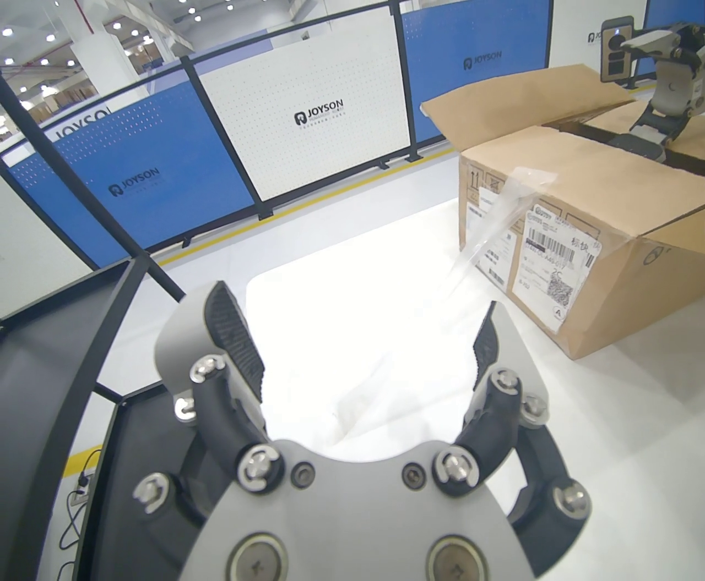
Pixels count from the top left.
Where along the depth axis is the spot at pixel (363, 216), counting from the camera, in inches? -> 77.2 inches
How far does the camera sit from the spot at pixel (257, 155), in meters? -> 2.061 meters
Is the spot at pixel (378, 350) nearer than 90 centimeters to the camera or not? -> yes
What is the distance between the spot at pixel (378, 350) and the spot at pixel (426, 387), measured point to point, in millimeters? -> 78 millimeters
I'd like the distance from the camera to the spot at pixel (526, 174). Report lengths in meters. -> 0.252 meters
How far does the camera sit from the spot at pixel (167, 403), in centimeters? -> 66.5 centimeters
